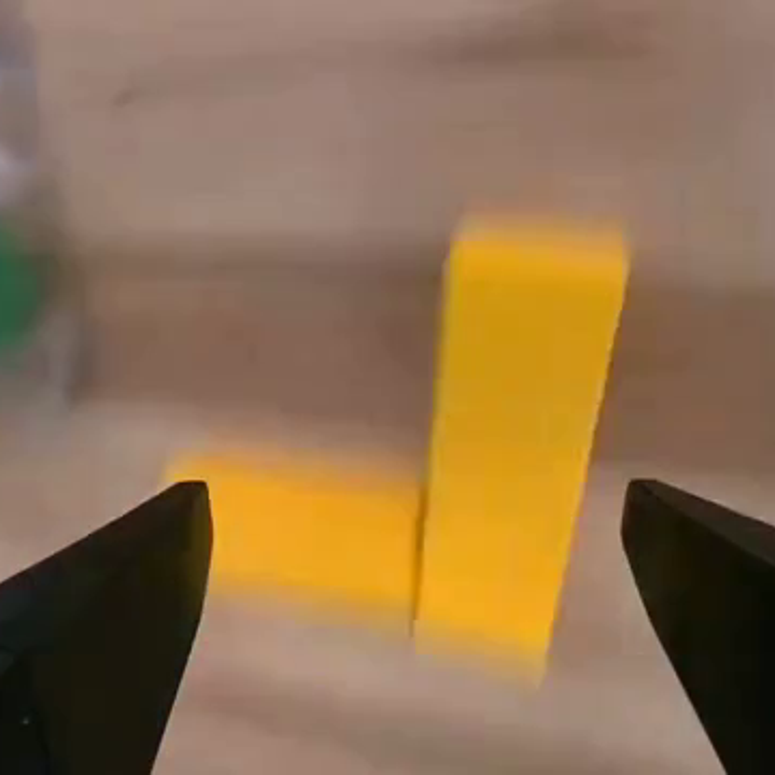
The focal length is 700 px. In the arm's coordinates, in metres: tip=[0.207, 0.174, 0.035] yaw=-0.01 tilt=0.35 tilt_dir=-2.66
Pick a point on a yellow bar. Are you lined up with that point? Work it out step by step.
Yellow bar: pixel (522, 431)
Spot straight below the gripper: (464, 415)
Error right in the picture ≈ 0.011 m
Error up in the picture ≈ -0.002 m
Picture right, in the arm's axes = (cos(yaw), sin(yaw)) = (cos(-0.01), sin(-0.01)) = (1.000, -0.010)
Picture up, in the arm's axes = (-sin(yaw), cos(yaw)) = (0.010, 1.000)
Move = error right · picture right + error up · picture up = 0.011 · (1.000, -0.010) + (-0.002) · (0.010, 1.000) = (0.011, -0.002) m
Target = tip + move = (0.207, 0.174) + (0.011, -0.002) = (0.218, 0.172) m
Length of the move = √(0.011² + (-0.002)²) = 0.011 m
Lined up (within 0.02 m)? 0.011 < 0.02, so yes
